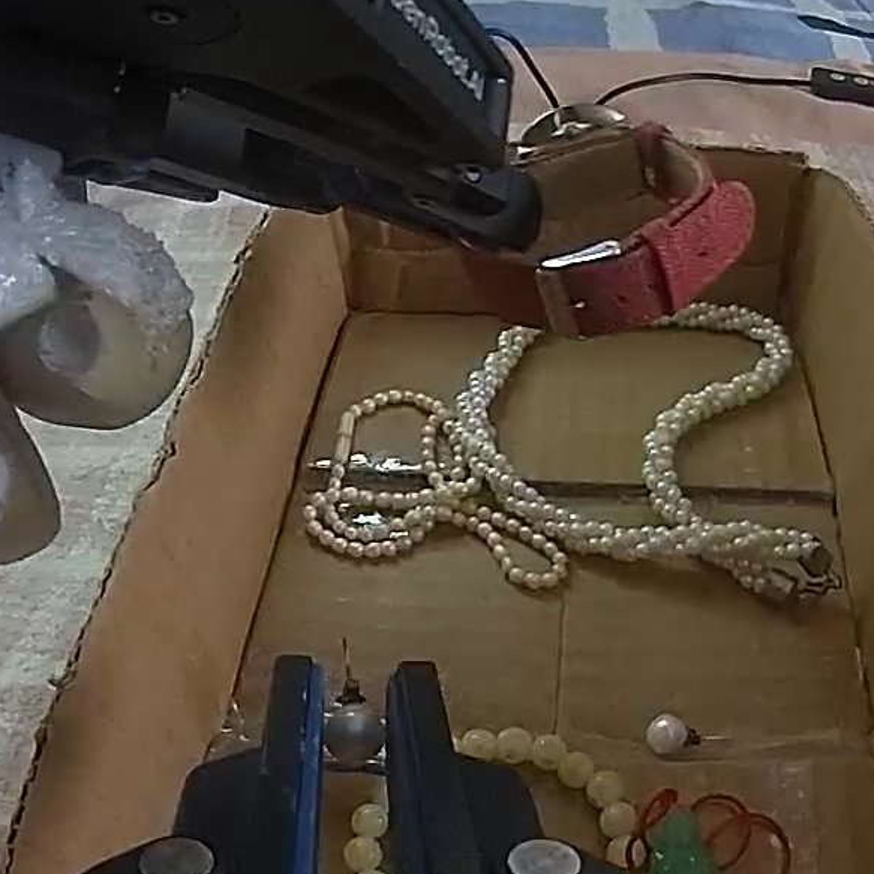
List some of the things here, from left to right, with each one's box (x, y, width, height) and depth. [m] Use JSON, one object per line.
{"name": "pearl necklace", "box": [301, 303, 533, 301], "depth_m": 0.246}
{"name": "red leather watch strap", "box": [466, 124, 290, 212], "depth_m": 0.169}

